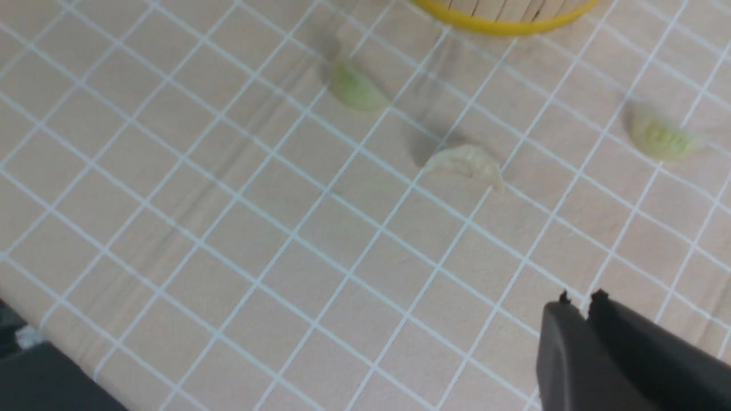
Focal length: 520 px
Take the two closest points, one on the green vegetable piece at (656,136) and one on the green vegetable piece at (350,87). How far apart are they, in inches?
7.2
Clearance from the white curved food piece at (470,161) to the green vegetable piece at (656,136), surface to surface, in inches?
4.3
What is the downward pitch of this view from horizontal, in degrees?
74
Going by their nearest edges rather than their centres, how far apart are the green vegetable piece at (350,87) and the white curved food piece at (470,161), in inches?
2.3
